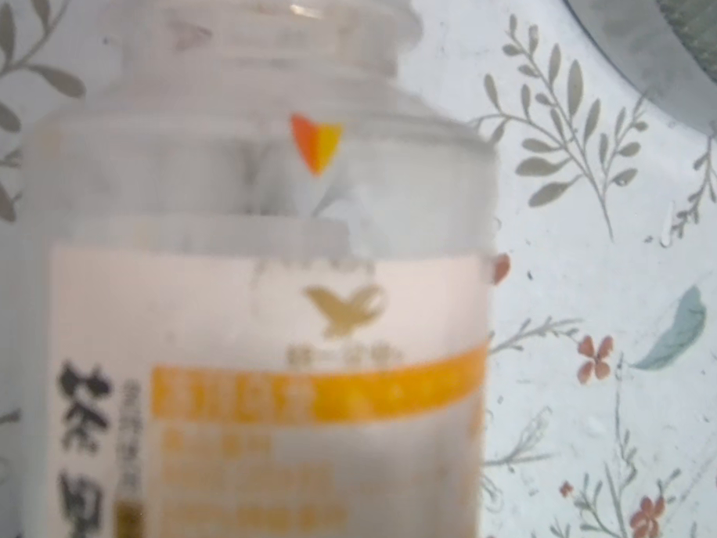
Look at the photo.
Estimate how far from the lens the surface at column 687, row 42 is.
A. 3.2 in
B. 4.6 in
B.
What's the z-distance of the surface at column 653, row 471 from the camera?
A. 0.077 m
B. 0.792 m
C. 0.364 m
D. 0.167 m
D.
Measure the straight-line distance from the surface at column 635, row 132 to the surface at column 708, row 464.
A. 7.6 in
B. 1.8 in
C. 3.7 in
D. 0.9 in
C.
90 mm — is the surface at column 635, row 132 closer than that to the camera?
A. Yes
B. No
B.
